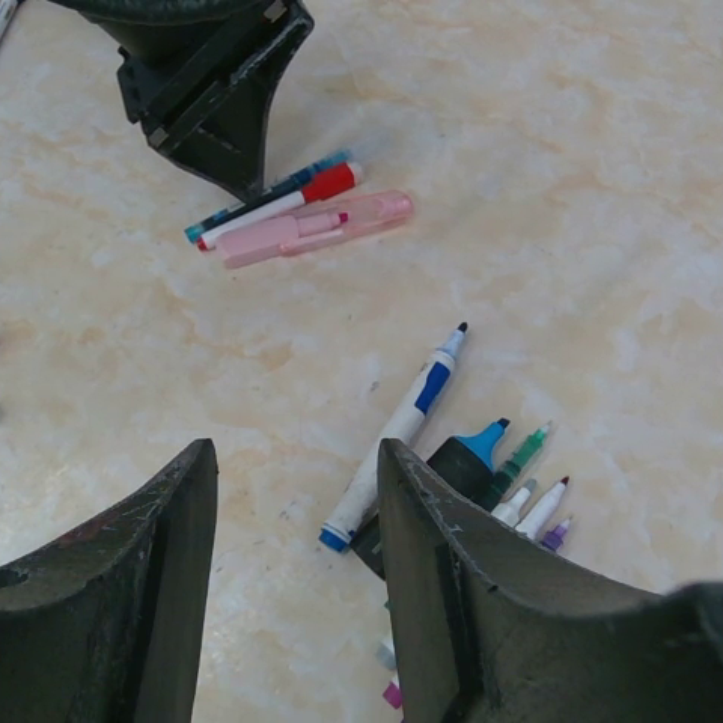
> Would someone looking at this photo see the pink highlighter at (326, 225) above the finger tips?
yes
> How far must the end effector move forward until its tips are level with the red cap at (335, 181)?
roughly 26.6 cm
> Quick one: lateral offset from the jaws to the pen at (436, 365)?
right by 6.7 cm
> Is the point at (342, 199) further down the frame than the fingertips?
no
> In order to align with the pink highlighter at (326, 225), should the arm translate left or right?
right
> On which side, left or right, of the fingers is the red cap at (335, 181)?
right
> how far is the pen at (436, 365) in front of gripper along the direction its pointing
roughly 13.8 cm
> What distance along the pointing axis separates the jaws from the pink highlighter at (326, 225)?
roughly 23.6 cm
